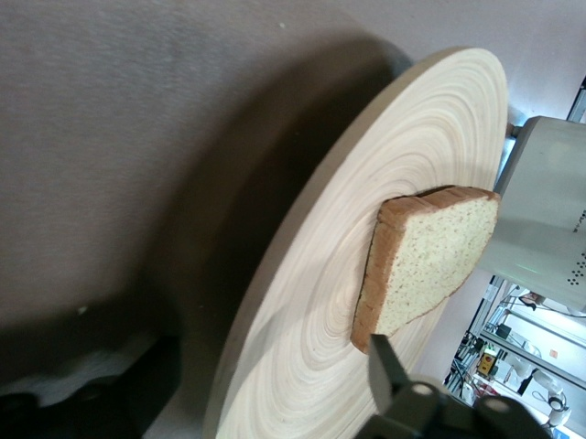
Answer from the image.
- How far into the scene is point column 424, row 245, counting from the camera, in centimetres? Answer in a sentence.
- Judging by eye, point column 424, row 245 is 21.3cm from the camera.
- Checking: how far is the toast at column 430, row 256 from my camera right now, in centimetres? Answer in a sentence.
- The distance between the camera and the toast at column 430, row 256 comes out to 23.0cm.
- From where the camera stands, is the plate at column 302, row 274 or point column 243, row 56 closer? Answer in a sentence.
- In this photo, of the plate at column 302, row 274 and point column 243, row 56, the one closer to the camera is point column 243, row 56.
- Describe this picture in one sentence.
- A slice of bread with a brown crust lies on a round, pale wooden plate, with dark gripper fingers nearby and a pale casing with small dark dots off to one side.
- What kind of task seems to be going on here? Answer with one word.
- Grasping
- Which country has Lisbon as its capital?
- Lisbon is the capital of Portugal.
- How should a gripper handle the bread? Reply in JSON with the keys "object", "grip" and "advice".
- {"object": "bread", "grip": "gentle", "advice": "Hold it lightly by the crust so the soft middle is not crushed."}
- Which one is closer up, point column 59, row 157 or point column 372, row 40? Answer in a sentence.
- In this photo, of point column 59, row 157 and point column 372, row 40, the one closer to the camera is point column 59, row 157.
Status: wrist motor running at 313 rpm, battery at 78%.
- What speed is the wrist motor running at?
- The wrist motor is running at 313 rpm.
